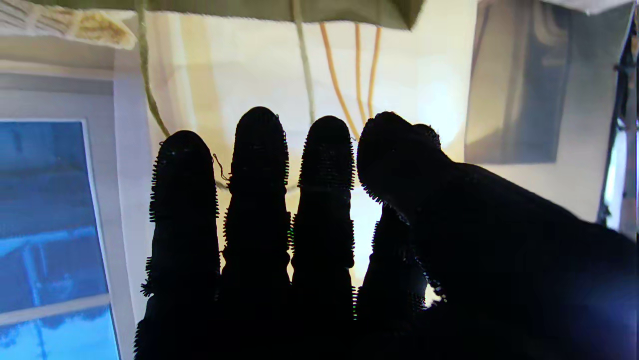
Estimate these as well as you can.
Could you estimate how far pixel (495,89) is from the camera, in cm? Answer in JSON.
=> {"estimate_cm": 68.2}
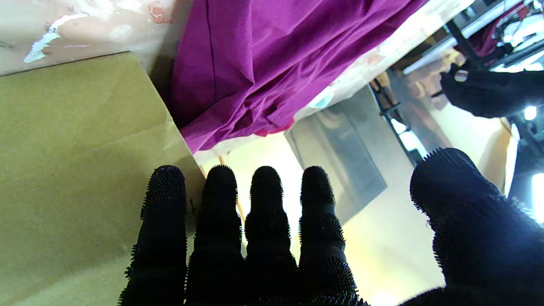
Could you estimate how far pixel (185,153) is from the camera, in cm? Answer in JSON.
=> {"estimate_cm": 15.2}
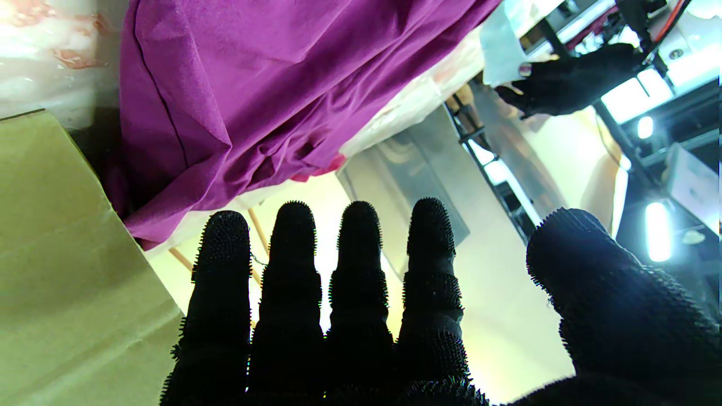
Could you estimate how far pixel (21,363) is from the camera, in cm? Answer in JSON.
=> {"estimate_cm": 11.2}
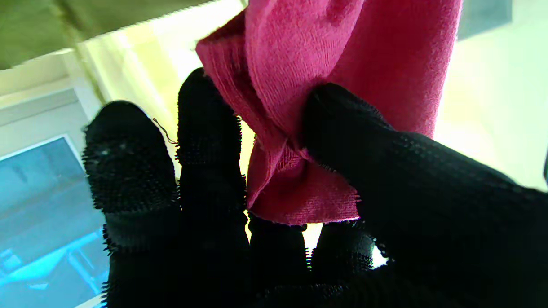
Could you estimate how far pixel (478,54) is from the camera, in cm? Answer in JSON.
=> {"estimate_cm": 68.9}
